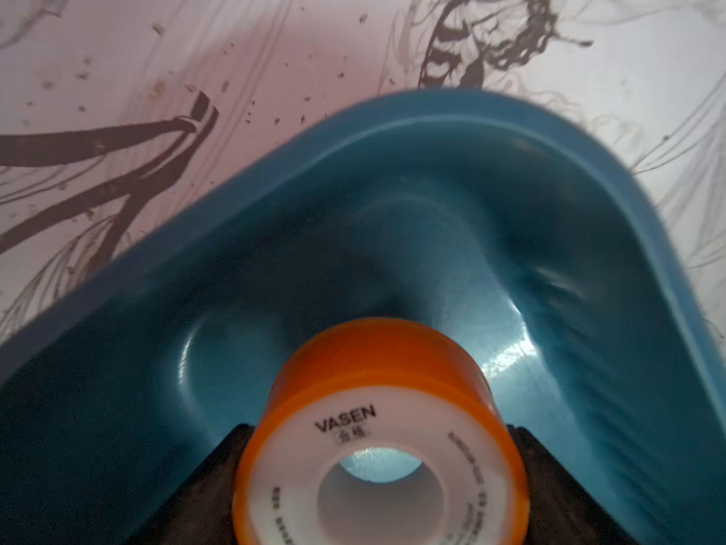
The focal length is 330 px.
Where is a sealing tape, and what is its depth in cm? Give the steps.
Location: (379, 384)
Edges: (250, 439), (511, 439)
Apparent size = 511 - 250 = 261 px
True size: about 5.5 cm
Depth = focal length * true size / apparent size = 330 * 5.5 / 261 = 7.0 cm
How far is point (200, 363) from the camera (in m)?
0.126
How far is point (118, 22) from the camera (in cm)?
10.9
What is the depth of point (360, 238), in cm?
12.4
